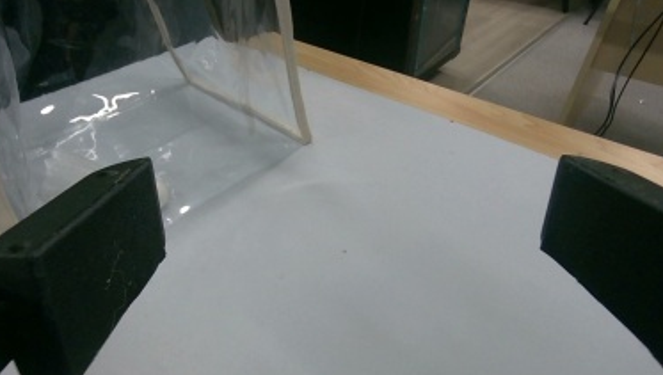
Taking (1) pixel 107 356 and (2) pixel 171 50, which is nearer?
(1) pixel 107 356

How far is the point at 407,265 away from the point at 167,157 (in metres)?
0.240

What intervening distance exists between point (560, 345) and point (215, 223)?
0.794 feet

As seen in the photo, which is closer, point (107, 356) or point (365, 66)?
point (107, 356)

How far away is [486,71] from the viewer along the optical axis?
2.034m

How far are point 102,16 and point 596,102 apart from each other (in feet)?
6.407

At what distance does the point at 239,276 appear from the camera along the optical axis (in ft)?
0.860

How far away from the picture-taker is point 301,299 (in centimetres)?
24.9

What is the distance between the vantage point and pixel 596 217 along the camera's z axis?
7.7 centimetres

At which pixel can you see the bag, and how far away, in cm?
[127, 79], 48.3 cm

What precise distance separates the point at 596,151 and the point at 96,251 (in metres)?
0.453

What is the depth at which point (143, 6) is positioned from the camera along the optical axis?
39.6cm

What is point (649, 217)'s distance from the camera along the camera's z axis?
6.7 centimetres

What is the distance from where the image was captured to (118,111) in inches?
16.72

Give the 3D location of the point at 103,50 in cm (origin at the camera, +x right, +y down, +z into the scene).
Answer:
(-25.3, -15.2, 41.8)

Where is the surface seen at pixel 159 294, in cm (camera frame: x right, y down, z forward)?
(-11.3, 7.0, 25.2)

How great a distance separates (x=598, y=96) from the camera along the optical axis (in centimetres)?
173.4

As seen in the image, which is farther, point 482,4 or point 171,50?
point 482,4
